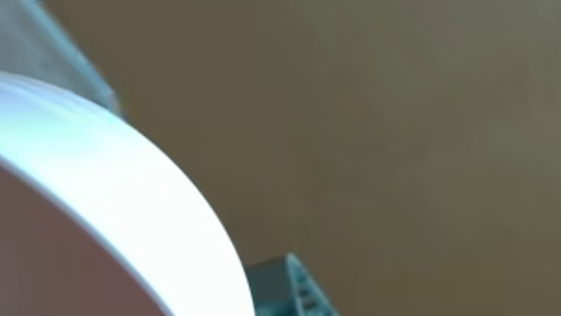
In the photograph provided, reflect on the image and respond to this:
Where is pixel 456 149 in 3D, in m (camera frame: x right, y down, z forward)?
(0.221, -0.009, 0.778)

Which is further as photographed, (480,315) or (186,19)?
(480,315)

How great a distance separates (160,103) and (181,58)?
0.195 ft

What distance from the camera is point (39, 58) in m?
0.346

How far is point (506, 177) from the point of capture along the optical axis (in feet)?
2.717

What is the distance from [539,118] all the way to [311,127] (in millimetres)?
288

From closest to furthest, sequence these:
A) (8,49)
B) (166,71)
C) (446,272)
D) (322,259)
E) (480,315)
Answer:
(8,49)
(166,71)
(322,259)
(446,272)
(480,315)

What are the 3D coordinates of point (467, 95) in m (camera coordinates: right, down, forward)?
(0.217, -0.071, 0.723)

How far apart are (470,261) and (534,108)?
0.962 ft

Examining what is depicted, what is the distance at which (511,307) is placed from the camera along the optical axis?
1.065m

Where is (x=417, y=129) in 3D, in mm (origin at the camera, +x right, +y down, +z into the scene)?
(164, -33, 746)

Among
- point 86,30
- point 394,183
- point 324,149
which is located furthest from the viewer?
point 394,183

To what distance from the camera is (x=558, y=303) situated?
108.1cm

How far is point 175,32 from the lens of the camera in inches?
24.06

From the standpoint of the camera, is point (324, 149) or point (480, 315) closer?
point (324, 149)

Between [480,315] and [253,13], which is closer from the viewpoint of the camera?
[253,13]

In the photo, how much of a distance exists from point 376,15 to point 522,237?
479mm

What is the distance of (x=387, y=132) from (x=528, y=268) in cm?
42.7

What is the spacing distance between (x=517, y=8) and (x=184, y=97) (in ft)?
1.187

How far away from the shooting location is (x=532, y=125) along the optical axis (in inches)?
30.39

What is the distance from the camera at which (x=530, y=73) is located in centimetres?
71.7

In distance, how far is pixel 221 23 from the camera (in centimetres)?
61.4

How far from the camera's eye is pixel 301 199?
2.608 feet
